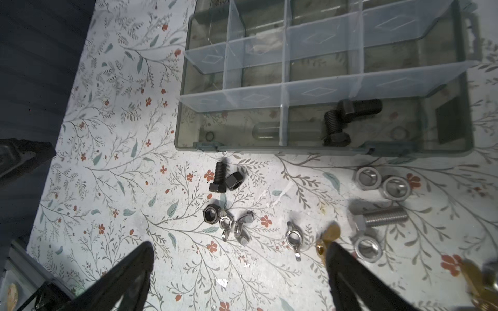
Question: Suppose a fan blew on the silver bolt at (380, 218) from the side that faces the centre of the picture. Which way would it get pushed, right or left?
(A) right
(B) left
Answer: A

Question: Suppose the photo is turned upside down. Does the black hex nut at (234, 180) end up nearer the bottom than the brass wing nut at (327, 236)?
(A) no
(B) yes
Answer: B

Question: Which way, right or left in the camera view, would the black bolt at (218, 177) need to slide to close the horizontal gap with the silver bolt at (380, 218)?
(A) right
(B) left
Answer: A

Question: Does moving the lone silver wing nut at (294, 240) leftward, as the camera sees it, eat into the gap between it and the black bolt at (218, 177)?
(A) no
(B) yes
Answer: B

